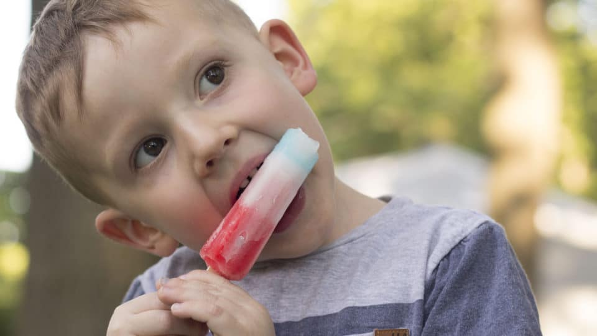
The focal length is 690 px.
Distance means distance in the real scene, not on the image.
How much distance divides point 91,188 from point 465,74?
1750cm

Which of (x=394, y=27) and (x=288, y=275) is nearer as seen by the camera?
(x=288, y=275)

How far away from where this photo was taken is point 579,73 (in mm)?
18000

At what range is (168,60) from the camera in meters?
1.86

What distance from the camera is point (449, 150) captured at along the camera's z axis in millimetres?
12180

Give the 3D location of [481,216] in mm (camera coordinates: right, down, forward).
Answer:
(542, 143, 2029)

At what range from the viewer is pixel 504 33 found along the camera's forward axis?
7.56 m

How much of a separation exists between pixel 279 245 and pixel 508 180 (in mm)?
5797

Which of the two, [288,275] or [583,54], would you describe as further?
[583,54]

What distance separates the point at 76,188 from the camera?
2248 millimetres

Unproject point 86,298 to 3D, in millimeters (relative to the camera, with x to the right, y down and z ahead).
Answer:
(-1359, 840, 4402)

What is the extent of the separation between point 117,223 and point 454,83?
17.3 meters

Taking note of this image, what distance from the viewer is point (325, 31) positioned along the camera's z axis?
833 inches

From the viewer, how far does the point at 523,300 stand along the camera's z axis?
5.91 feet

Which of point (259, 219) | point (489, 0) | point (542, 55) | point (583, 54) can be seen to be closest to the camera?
point (259, 219)

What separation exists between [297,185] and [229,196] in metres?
0.19

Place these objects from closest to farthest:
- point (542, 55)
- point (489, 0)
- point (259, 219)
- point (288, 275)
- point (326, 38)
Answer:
point (259, 219), point (288, 275), point (542, 55), point (489, 0), point (326, 38)

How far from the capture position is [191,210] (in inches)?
74.3

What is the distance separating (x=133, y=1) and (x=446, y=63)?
17.9 meters

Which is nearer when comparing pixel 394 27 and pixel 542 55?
pixel 542 55

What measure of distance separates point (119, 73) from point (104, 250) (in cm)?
271

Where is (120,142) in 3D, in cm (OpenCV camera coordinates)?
(-49, -7, 189)

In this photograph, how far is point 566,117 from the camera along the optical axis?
57.8 ft
